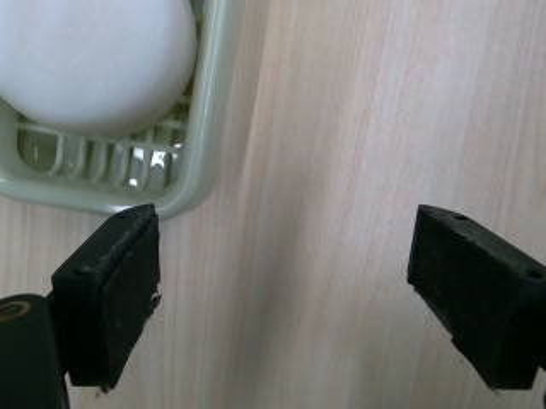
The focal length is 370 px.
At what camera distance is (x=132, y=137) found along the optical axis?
0.144 m

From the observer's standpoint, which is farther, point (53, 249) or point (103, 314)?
point (53, 249)

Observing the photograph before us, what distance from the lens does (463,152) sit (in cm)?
16.3

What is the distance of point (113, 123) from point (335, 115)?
90 millimetres

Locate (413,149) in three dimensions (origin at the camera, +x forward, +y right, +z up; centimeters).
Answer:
(16.2, 6.0, 2.4)

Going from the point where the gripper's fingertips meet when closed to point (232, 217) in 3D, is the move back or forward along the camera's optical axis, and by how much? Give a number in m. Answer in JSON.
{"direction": "forward", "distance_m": 0.050}

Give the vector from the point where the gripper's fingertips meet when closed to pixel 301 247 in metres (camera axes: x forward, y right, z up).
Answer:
(0.053, 0.009, -0.012)

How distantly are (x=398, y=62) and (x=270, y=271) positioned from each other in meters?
0.105

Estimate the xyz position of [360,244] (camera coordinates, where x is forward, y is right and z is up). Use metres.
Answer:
(0.167, 0.039, -0.018)

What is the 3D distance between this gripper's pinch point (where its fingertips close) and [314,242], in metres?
0.055

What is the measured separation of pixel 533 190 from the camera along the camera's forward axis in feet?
0.543

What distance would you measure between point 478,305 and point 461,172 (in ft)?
0.331

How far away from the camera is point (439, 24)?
0.509ft

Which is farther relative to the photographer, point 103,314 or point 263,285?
point 263,285

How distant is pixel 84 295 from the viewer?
0.064 metres

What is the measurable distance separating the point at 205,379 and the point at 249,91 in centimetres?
13.4

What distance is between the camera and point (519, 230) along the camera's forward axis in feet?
0.551

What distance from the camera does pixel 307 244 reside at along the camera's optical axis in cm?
16.6

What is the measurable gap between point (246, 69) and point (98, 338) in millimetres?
123

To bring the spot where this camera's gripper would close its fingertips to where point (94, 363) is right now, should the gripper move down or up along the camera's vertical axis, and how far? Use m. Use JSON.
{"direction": "down", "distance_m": 0.023}

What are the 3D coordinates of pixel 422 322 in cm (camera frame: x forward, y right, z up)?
(17.3, 6.8, -5.4)

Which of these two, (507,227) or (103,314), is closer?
(103,314)

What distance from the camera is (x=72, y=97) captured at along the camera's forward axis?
10.5 cm

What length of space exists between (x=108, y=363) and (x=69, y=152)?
4.12 inches

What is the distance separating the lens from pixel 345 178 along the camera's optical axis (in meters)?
0.163
